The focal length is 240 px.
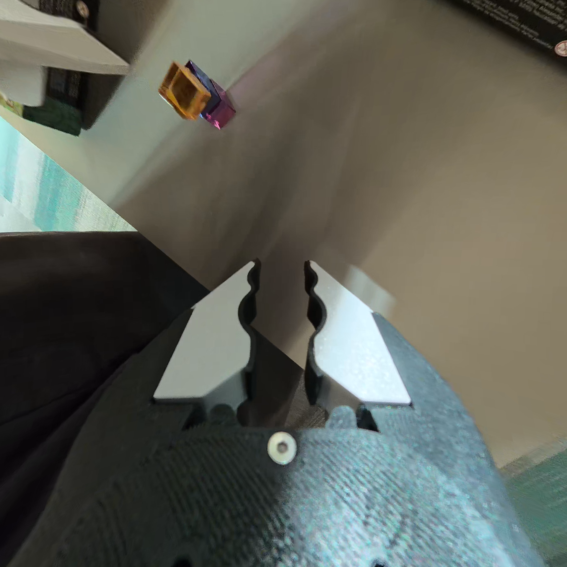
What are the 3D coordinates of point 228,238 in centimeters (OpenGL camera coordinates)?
(-6.3, 5.1, -27.4)

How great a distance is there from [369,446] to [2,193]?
2364 mm

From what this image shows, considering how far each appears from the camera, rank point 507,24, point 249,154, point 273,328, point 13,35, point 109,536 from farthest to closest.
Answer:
point 273,328, point 249,154, point 507,24, point 13,35, point 109,536

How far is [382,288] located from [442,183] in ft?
0.327

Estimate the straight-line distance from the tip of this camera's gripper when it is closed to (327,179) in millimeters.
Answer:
118

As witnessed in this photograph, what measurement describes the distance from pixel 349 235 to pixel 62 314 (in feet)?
0.892

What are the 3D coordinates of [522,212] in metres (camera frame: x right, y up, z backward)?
(0.185, 0.055, -0.184)

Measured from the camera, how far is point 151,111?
26.9cm

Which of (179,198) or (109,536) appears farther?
(179,198)

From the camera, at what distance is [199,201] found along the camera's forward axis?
27.5 cm

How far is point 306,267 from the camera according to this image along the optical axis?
0.489 ft

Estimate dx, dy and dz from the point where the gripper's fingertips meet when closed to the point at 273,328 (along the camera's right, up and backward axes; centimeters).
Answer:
(-1.2, -6.8, -12.8)

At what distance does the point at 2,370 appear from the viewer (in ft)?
0.548

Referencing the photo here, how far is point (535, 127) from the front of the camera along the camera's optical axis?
0.561 ft

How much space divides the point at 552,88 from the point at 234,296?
0.842 feet

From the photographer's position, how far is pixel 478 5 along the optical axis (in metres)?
0.157

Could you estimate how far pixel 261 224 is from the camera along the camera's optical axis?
0.257 meters

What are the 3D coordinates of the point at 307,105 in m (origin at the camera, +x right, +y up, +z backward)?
(0.022, 0.162, -0.217)

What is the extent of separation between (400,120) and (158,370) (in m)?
0.243

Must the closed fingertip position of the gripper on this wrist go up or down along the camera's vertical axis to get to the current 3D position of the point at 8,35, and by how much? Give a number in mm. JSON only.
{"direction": "up", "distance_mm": 103}

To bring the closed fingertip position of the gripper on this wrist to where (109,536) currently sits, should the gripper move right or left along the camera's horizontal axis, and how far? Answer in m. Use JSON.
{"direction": "left", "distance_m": 0.029}

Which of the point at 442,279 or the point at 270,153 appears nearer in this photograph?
the point at 442,279

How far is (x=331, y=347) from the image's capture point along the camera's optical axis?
7.8 cm

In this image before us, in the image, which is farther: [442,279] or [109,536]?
[442,279]

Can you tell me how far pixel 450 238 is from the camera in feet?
0.666

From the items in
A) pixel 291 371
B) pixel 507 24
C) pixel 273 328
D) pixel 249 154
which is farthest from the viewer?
pixel 291 371

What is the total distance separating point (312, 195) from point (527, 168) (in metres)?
0.163
